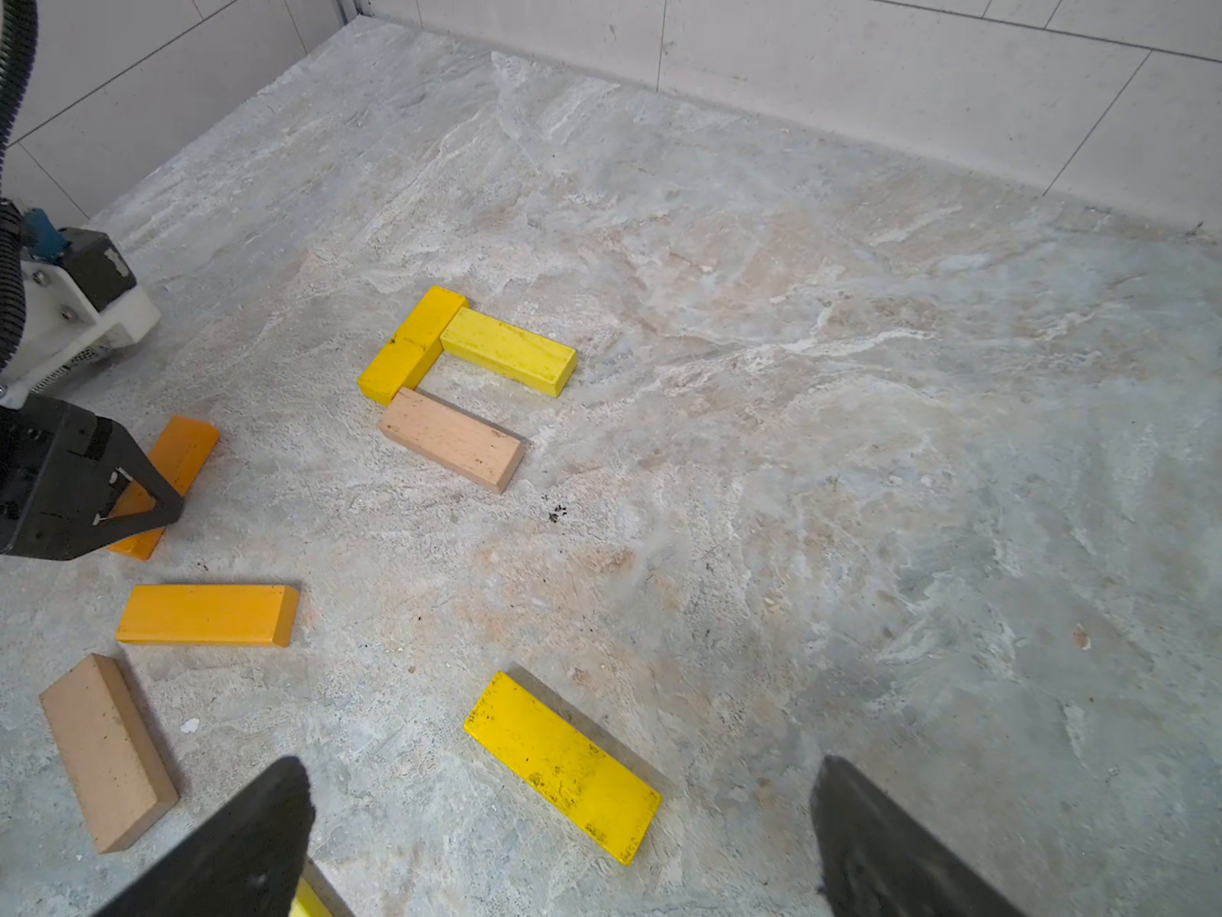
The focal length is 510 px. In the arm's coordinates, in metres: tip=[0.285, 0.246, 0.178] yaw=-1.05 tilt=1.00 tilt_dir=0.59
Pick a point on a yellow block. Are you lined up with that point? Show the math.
Yellow block: pixel (607, 800)
Going straight down, the gripper lands at: (586, 798)
Offset right in the picture ≈ 0.010 m
Offset up in the picture ≈ 0.000 m
Picture right, in the arm's axes = (cos(yaw), sin(yaw)) = (cos(-1.05), sin(-1.05)) = (0.498, -0.867)
Picture up, in the arm's axes = (-sin(yaw), cos(yaw)) = (0.867, 0.498)
Move = offset right × picture right + offset up × picture up = 0.010 × (0.498, -0.867) + 0.000 × (0.867, 0.498) = (0.005, -0.009) m
Target = tip + move = (0.285, 0.246) + (0.005, -0.009) = (0.290, 0.237) m
Distance to move = √(0.005² + (-0.009)²) = 0.010 m
Lined up (within 0.02 m)? 0.010 < 0.02, so yes
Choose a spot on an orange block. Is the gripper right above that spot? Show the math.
Orange block: pixel (189, 437)
Going straight down, the gripper lands at: (586, 798)
Offset right in the picture ≈ -0.257 m
Offset up in the picture ≈ 0.191 m
Picture right, in the arm's axes = (cos(yaw), sin(yaw)) = (cos(-1.05), sin(-1.05)) = (0.498, -0.867)
Picture up, in the arm's axes = (-sin(yaw), cos(yaw)) = (0.867, 0.498)
Move = offset right × picture right + offset up × picture up = -0.257 × (0.498, -0.867) + 0.191 × (0.867, 0.498) = (0.038, 0.318) m
Target = tip + move = (0.285, 0.246) + (0.038, 0.318) = (0.323, 0.564) m
Distance to move = √(0.038² + 0.318²) = 0.320 m
Lined up (within 0.02 m)? 0.320 ≥ 0.02, so no
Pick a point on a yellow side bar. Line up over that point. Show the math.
Yellow side bar: pixel (536, 361)
Going straight down, the gripper lands at: (586, 798)
Offset right in the picture ≈ -0.027 m
Offset up in the picture ≈ 0.231 m
Picture right, in the arm's axes = (cos(yaw), sin(yaw)) = (cos(-1.05), sin(-1.05)) = (0.498, -0.867)
Picture up, in the arm's axes = (-sin(yaw), cos(yaw)) = (0.867, 0.498)
Move = offset right × picture right + offset up × picture up = -0.027 × (0.498, -0.867) + 0.231 × (0.867, 0.498) = (0.187, 0.138) m
Target = tip + move = (0.285, 0.246) + (0.187, 0.138) = (0.472, 0.384) m
Distance to move = √(0.187² + 0.138²) = 0.232 m
Lined up to begin with (within 0.02 m)? 0.232 ≥ 0.02, so no
